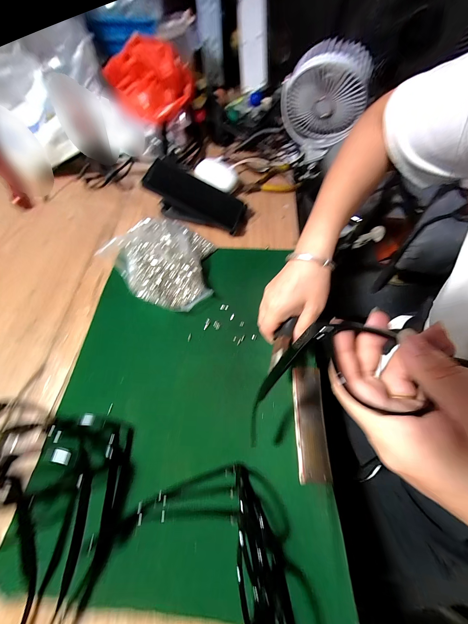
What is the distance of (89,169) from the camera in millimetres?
477

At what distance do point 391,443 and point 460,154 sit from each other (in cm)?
26.2

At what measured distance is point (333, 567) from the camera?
204mm

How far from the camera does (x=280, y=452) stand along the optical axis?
0.820 ft

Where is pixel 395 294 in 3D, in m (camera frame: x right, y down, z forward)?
(0.894, -0.098, 1.252)

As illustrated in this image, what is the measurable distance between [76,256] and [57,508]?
0.341m

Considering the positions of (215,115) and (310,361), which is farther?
(215,115)

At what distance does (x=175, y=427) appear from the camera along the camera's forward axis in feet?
0.865

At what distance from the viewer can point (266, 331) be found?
0.874ft

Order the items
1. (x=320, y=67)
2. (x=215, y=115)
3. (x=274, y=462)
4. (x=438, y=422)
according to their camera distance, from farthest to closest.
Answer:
(x=215, y=115)
(x=320, y=67)
(x=274, y=462)
(x=438, y=422)

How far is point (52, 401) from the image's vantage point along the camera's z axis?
0.275 m

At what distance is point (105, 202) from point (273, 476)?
1.762 ft

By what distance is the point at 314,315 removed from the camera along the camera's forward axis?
0.805 feet

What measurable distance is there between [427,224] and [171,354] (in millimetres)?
1099

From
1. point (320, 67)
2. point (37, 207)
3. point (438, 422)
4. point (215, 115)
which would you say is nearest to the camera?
point (438, 422)

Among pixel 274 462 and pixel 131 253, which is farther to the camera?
pixel 131 253

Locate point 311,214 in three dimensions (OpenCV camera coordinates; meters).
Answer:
(0.094, -0.118, 0.272)

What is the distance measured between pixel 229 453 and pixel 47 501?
188 millimetres

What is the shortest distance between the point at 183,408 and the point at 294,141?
23.16 inches

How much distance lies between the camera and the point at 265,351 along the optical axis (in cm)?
30.3

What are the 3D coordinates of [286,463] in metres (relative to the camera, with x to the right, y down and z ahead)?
(0.057, 0.165, 0.244)

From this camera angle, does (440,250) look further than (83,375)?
Yes

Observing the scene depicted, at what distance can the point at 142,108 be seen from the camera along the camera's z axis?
546 millimetres
